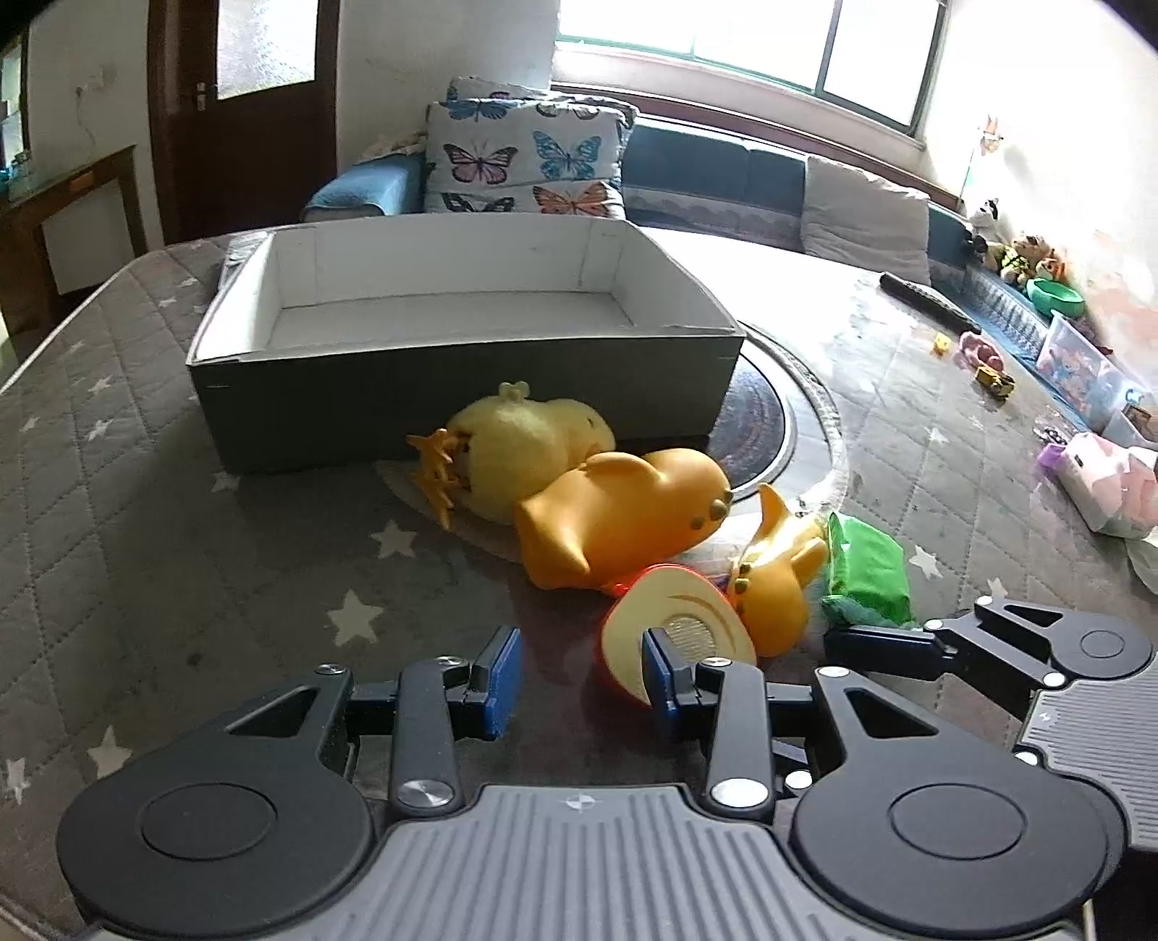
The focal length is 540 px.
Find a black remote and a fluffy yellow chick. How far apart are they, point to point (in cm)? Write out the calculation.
Black remote: at (927, 305), depth: about 59.0 cm
Fluffy yellow chick: at (522, 449), depth: about 21.4 cm
Difference in the image plane: about 55.8 cm
Depth difference = 59.0 - 21.4 = 37.6 cm
Distance = sqrt(difference in the image plane^2 + depth difference^2) = sqrt(55.8^2 + 37.6^2) = 67.3 cm
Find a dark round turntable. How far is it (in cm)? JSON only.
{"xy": [768, 435], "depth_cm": 33.0}
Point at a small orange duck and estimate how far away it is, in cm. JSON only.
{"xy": [779, 580], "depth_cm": 19.9}
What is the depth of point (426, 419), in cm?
25.0
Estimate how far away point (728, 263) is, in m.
0.551
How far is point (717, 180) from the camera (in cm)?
165.7
